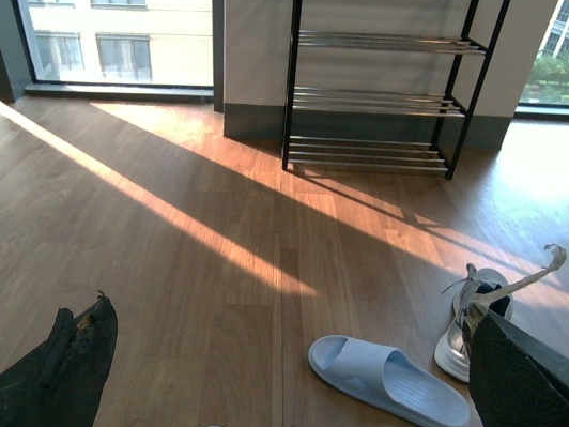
<question>gripper aperture needed for the slides @ (388, 383)?</question>
<answer>9.1 centimeters</answer>
